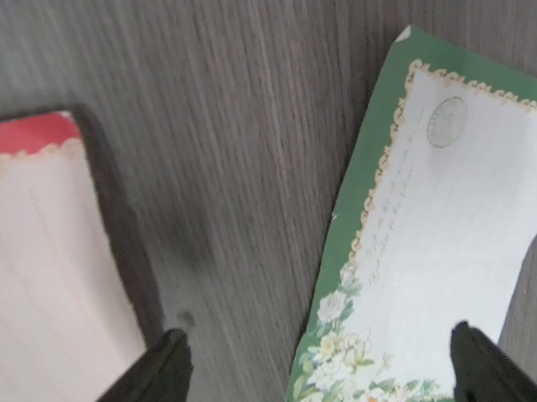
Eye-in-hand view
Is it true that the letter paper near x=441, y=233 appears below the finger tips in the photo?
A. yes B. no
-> B
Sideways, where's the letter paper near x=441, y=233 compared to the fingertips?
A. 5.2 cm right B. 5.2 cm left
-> A
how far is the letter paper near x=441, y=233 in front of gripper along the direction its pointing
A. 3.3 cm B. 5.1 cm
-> B
